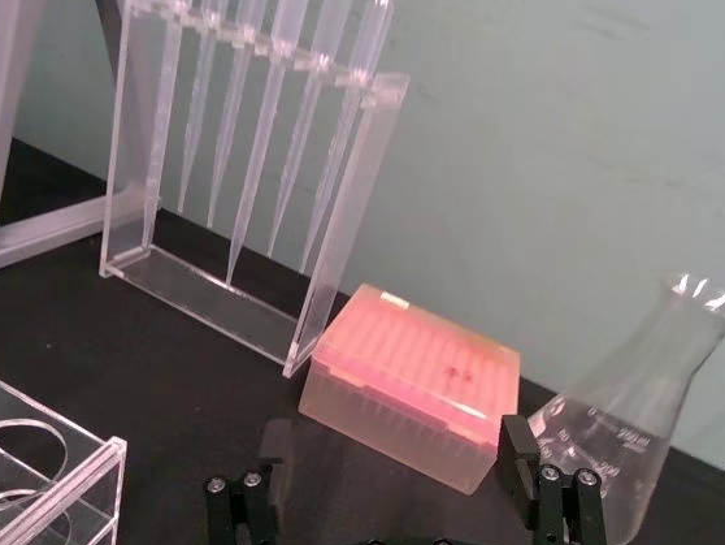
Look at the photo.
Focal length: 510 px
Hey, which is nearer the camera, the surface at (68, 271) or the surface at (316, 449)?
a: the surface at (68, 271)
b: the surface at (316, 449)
b
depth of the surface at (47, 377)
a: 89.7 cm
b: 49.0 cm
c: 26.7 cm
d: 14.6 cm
c
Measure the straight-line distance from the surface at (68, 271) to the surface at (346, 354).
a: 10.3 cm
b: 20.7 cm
b
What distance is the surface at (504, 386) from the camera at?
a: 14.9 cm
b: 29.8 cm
b
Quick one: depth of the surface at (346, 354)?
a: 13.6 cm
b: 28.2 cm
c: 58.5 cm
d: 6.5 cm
b
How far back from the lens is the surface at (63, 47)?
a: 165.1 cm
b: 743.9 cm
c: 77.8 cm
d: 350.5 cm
c
